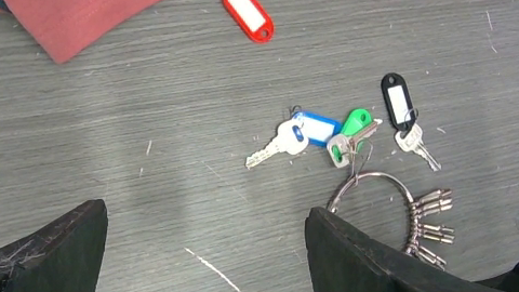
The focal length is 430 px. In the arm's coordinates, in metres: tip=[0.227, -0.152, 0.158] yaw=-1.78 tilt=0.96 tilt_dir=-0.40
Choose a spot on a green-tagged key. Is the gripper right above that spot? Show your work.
Green-tagged key: at (358, 120)
Where the gripper would land: (150, 198)
Error right in the image ≈ 0.163 m
Error up in the image ≈ 0.062 m
Image right, in the arm's axes = (cos(yaw), sin(yaw)) = (cos(-1.78), sin(-1.78)) = (-0.208, -0.978)
Image up, in the arm's axes = (-sin(yaw), cos(yaw)) = (0.978, -0.208)
Move = error right * image right + error up * image up = 0.163 * (-0.208, -0.978) + 0.062 * (0.978, -0.208) = (0.027, -0.172) m
Goal = tip + move = (0.227, -0.152) + (0.027, -0.172) = (0.254, -0.324) m
Distance to move = sqrt(0.027^2 + (-0.172)^2) = 0.174 m
Lined up (within 0.02 m)? 0.174 >= 0.02, so no
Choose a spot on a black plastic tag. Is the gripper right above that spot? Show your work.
Black plastic tag: at (395, 88)
Where the gripper would land: (150, 198)
Error right in the image ≈ 0.196 m
Error up in the image ≈ 0.091 m
Image right, in the arm's axes = (cos(yaw), sin(yaw)) = (cos(-1.78), sin(-1.78)) = (-0.208, -0.978)
Image up, in the arm's axes = (-sin(yaw), cos(yaw)) = (0.978, -0.208)
Move = error right * image right + error up * image up = 0.196 * (-0.208, -0.978) + 0.091 * (0.978, -0.208) = (0.048, -0.211) m
Goal = tip + move = (0.227, -0.152) + (0.048, -0.211) = (0.275, -0.363) m
Distance to move = sqrt(0.048^2 + (-0.211)^2) = 0.216 m
Lined up (within 0.02 m)? 0.216 >= 0.02, so no
